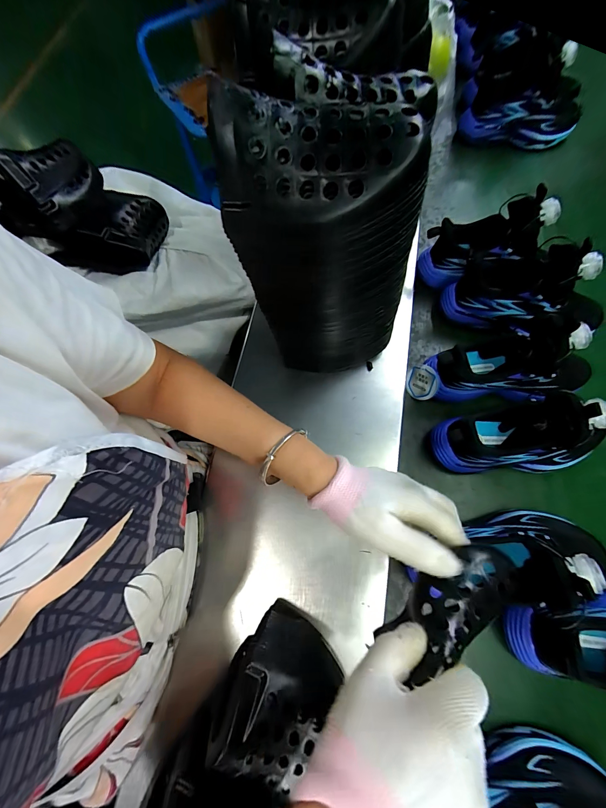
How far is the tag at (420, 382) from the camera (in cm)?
42.3
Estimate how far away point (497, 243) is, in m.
0.396
